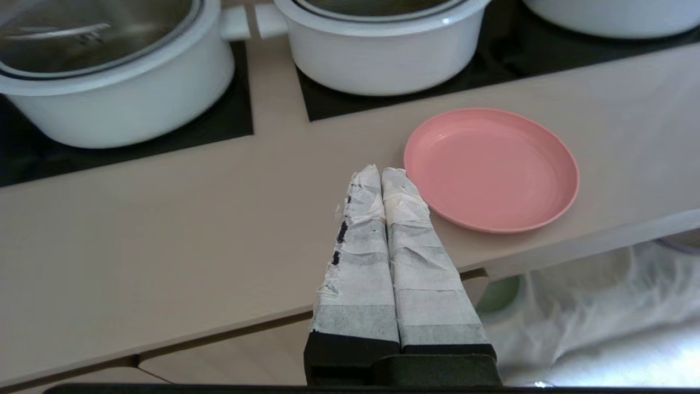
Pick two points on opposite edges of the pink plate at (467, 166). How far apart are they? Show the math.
Actual size ≈ 19.6 cm
Endpoints: (404, 155), (578, 186)
Size in the image = √((578 - 404)² + (186 - 155)²) = 177 px
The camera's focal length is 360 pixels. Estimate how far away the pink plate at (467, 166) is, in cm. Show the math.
Distance from the camera = focal length · actual size / size in the image = 360 · 19.6 / 177 = 39.9 cm
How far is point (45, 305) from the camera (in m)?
0.376
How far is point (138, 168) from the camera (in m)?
0.489
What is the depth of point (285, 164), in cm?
47.5
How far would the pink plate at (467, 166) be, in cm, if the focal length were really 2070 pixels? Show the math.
Distance from the camera = focal length · actual size / size in the image = 2070 · 19.6 / 177 = 229.2 cm
